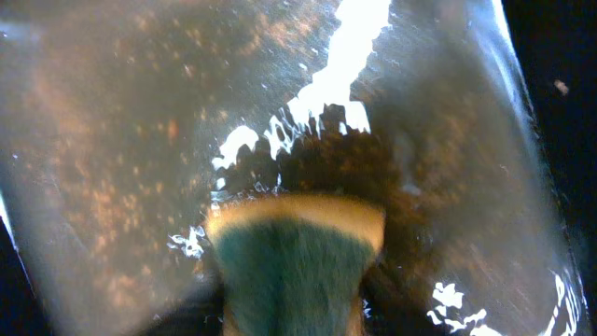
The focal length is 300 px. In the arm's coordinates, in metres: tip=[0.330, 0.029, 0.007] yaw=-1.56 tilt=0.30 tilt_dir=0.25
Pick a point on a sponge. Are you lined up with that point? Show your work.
Sponge: pixel (297, 243)
Going straight down, the gripper lands at: (295, 277)
Error right in the image ≈ 0.001 m
Error up in the image ≈ 0.014 m
Image right, in the arm's axes = (cos(yaw), sin(yaw)) = (cos(-1.56), sin(-1.56)) = (0.011, -1.000)
Image up, in the arm's axes = (-sin(yaw), cos(yaw)) = (1.000, 0.011)
Move = error right × image right + error up × image up = 0.001 × (0.011, -1.000) + 0.014 × (1.000, 0.011) = (0.014, -0.001) m
Target = tip + move = (0.330, 0.029) + (0.014, -0.001) = (0.344, 0.028) m
Distance to move = √(0.014² + (-0.001)²) = 0.014 m
Lined up (within 0.02 m)? 0.014 < 0.02, so yes
